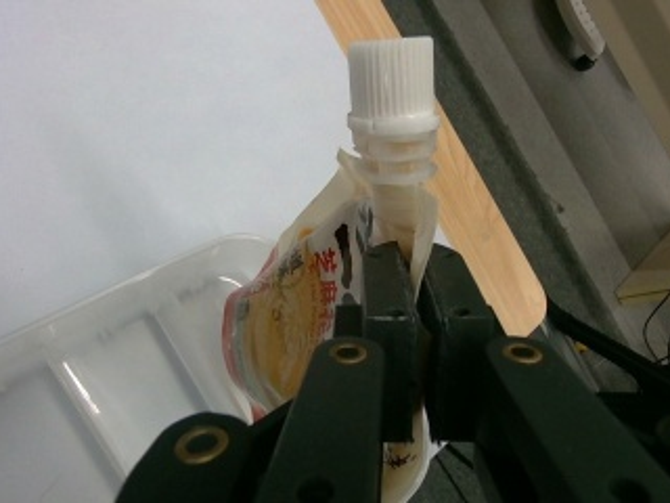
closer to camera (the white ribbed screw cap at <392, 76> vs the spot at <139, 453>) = the white ribbed screw cap at <392, 76>
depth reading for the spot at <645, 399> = 1.060 meters
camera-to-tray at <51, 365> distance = 0.233 meters
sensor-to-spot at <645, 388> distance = 1.055 meters
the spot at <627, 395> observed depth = 1.124 meters
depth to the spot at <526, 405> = 0.057 meters
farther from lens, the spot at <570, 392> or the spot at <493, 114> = the spot at <493, 114>
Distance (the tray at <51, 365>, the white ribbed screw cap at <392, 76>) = 0.229 meters
